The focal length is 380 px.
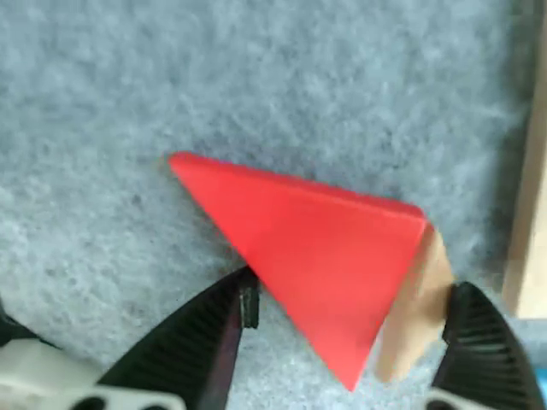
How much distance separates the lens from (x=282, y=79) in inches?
3.61

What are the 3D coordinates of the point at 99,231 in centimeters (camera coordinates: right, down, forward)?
(-5.3, 0.8, 11.2)

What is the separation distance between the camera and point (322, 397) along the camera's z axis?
5.39 inches

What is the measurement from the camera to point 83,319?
12.6 cm

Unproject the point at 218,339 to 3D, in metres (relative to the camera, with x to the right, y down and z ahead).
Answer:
(-0.015, 0.032, 0.091)

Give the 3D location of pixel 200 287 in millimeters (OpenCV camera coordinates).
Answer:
(-26, 25, 119)

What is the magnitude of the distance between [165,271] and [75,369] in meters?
0.05

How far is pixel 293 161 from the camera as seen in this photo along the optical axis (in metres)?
0.10

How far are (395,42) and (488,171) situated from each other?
0.04 metres

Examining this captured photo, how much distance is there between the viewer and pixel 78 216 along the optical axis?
0.11 meters

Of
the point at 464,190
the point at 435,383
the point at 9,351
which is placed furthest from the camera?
the point at 9,351

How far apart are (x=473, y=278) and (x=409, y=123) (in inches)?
2.05

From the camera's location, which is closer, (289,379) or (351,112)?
(351,112)

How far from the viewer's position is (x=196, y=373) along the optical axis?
0.08m

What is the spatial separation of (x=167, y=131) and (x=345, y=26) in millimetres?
50

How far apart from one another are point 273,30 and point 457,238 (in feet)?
0.24

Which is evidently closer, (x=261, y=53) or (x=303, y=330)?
(x=261, y=53)

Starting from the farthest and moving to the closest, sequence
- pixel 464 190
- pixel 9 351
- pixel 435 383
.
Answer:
pixel 9 351 → pixel 464 190 → pixel 435 383

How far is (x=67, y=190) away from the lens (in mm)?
107

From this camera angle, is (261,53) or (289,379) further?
(289,379)

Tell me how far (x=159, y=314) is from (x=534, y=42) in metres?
0.13

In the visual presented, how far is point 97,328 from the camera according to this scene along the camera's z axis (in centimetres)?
12.8

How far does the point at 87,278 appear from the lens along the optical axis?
11.9 cm
